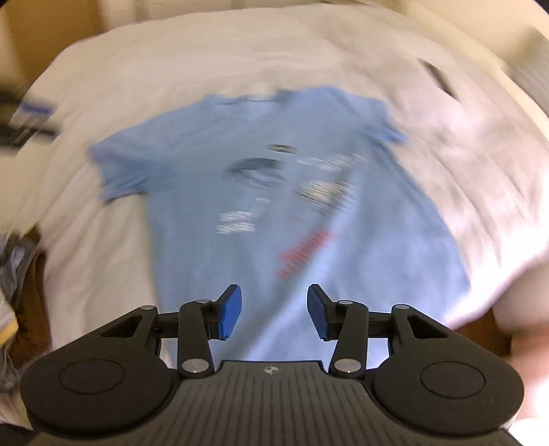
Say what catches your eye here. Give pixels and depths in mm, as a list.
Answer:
- blue T-shirt (275, 192): 357 mm

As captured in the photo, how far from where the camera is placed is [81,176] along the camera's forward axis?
362mm

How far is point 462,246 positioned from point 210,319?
422mm

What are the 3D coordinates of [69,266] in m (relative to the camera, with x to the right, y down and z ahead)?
(-0.294, 0.049, 0.286)

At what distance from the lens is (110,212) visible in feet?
1.10

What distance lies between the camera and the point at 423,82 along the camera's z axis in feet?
1.76

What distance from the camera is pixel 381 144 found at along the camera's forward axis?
1.473 ft

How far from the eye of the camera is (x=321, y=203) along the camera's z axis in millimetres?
354

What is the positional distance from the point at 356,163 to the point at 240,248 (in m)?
0.25

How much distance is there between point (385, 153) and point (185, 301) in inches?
16.27

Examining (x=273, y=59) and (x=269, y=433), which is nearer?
(x=269, y=433)

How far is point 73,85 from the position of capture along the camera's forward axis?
0.51m

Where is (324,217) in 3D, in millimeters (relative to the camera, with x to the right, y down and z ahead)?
(69, -20, 341)

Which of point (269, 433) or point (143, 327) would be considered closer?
point (269, 433)

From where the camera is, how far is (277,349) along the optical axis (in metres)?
0.26

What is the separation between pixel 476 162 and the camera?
48.3cm

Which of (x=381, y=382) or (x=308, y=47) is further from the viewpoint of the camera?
(x=308, y=47)

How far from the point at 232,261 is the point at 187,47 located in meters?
0.73
